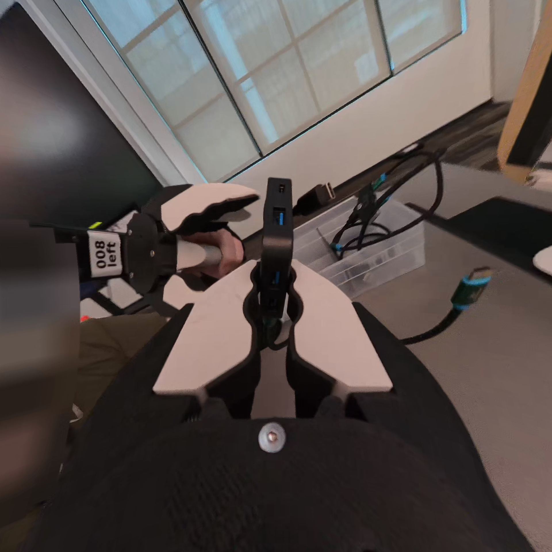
(1) depth check: pixel (244, 15) vs pixel (298, 331), which is farther
Reply in plain English.
Solution: Out of pixel (244, 15) and pixel (298, 331), the one further from the camera is pixel (244, 15).
(2) Which of pixel (487, 18) and pixel (5, 178) is at the greater distance from the camera? Reply in plain English.
Solution: Given pixel (487, 18) and pixel (5, 178), the farther one from the lens is pixel (487, 18).
(3) Can you tell how far pixel (267, 130) is from the camera? Reply in plain English.
Solution: The camera is separated from pixel (267, 130) by 2.534 meters.
(4) Tell me if pixel (160, 275) is nearer to the camera than 0.12 meters. Yes or no?
Solution: no
(5) Depth of pixel (413, 182) from the viewer? Reply in plain English.
Solution: The z-distance from the camera to pixel (413, 182) is 0.650 meters.
